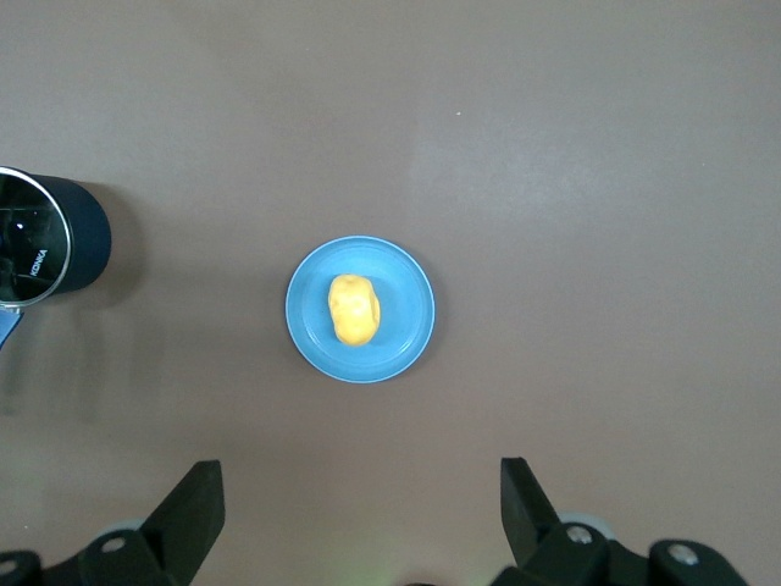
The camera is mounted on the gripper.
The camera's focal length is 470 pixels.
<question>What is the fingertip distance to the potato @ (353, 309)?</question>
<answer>17.1 inches</answer>
